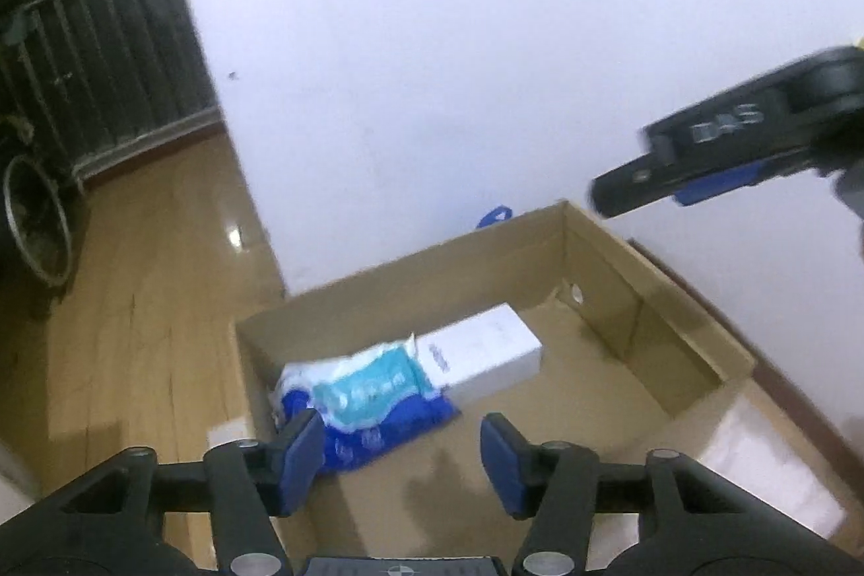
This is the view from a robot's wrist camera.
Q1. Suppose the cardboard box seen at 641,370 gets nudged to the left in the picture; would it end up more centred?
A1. yes

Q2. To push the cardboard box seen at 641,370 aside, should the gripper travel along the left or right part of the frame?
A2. right

